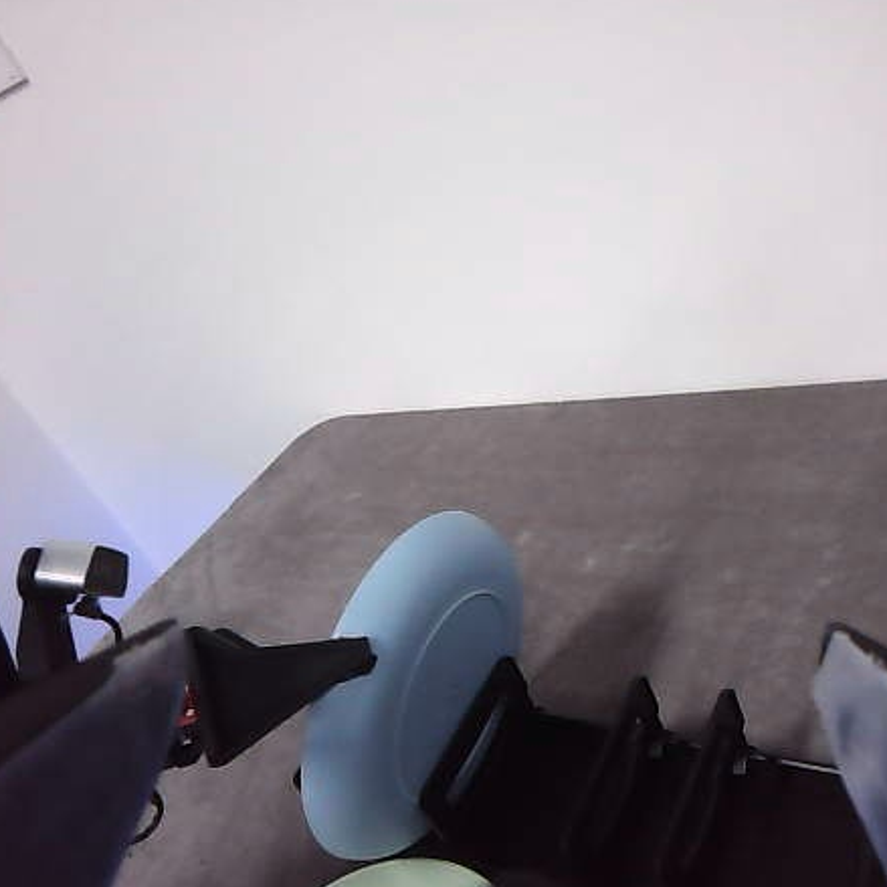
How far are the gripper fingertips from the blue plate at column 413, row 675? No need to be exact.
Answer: About 35 centimetres.
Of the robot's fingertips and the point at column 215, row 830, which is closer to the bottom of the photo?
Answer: The point at column 215, row 830 is closer to the bottom edge than the robot's fingertips.
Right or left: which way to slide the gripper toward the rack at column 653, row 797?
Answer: Right, judging by the image.
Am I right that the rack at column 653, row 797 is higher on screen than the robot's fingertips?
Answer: No.
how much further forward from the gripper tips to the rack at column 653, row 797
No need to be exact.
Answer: Around 29 centimetres forward.
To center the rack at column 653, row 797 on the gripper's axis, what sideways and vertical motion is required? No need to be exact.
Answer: Go 8 centimetres right and 28 centimetres down.
